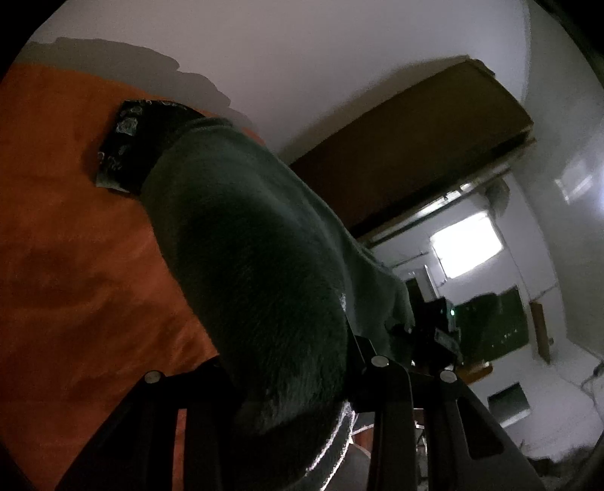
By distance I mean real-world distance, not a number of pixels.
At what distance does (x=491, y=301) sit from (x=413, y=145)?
1.240 meters

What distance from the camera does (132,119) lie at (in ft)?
1.276

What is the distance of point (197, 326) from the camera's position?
0.435 m

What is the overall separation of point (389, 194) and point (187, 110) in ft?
3.061

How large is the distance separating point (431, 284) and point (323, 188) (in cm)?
211.8

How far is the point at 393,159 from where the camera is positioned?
1.015 meters

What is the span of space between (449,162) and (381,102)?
0.526 m

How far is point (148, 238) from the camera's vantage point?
412 millimetres

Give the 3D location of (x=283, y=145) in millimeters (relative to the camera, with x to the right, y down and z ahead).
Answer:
(-104, -626, 1231)

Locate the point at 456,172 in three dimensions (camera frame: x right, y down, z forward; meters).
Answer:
(0.706, -0.377, 0.841)

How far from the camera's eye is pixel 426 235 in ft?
8.900

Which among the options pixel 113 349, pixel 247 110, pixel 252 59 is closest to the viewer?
pixel 113 349

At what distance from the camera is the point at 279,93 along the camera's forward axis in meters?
0.882

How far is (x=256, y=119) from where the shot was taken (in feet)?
3.263

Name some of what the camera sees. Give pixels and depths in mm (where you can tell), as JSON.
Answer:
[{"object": "orange blanket", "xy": [75, 264]}, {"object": "folded dark patterned cloth", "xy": [124, 151], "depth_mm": 360}, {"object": "fuzzy dark-green fleece garment", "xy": [245, 242]}]

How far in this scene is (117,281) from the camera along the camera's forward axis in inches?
13.01

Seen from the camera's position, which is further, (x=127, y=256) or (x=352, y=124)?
(x=352, y=124)

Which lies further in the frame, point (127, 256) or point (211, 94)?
point (211, 94)
